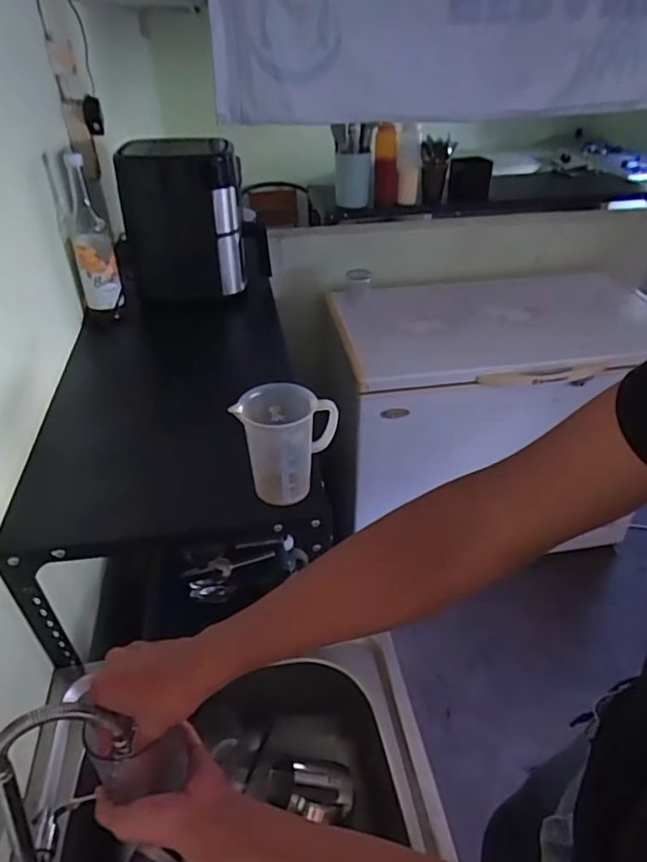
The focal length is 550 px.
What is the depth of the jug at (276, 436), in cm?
70.1
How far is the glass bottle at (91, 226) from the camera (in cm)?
105.0
